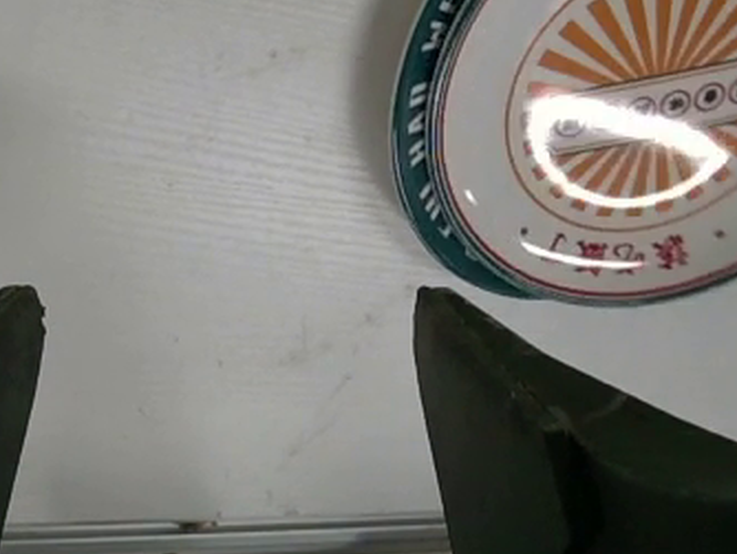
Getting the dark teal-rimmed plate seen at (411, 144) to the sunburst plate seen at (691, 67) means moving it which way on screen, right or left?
right

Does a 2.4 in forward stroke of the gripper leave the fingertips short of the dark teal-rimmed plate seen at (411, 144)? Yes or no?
yes

